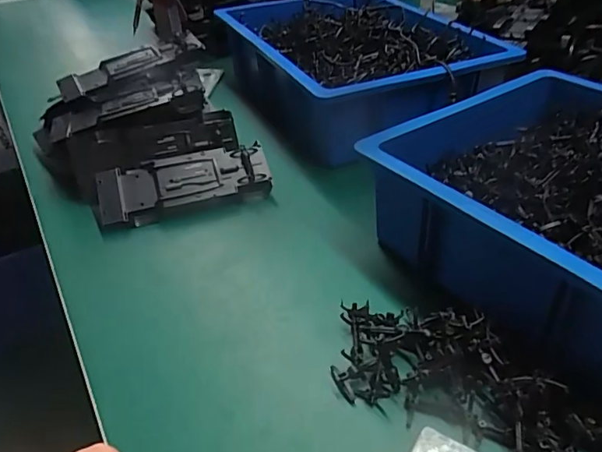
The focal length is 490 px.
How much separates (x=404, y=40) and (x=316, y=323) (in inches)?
20.47

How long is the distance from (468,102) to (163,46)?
0.436 m

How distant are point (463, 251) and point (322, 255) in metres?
0.165

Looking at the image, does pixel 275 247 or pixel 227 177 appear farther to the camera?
pixel 227 177

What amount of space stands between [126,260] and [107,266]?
0.068 feet

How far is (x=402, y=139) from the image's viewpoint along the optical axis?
487 millimetres

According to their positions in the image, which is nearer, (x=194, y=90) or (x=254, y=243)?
(x=254, y=243)

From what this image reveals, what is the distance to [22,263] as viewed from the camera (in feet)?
4.231

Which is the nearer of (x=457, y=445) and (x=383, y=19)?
(x=457, y=445)

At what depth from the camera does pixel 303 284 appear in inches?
19.12

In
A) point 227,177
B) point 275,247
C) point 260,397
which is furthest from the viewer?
point 227,177

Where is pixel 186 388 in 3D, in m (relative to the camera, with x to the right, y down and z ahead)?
(-0.092, 0.131, 0.404)

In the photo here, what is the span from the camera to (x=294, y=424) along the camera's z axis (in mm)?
365

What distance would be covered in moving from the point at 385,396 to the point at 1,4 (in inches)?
69.01

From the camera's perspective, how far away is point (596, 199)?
1.352 ft

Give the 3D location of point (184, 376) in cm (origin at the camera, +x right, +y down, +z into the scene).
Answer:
(-9.6, 12.5, 41.4)

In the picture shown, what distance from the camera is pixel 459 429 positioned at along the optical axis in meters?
0.350

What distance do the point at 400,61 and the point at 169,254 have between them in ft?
1.425

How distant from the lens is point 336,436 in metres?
0.356

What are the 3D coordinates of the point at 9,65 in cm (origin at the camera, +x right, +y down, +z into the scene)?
(-62.7, -34.5, 109.1)

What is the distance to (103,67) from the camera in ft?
2.294

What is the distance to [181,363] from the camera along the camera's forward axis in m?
0.425

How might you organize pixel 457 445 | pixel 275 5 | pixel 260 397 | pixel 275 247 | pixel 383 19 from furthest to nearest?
pixel 275 5, pixel 383 19, pixel 275 247, pixel 260 397, pixel 457 445
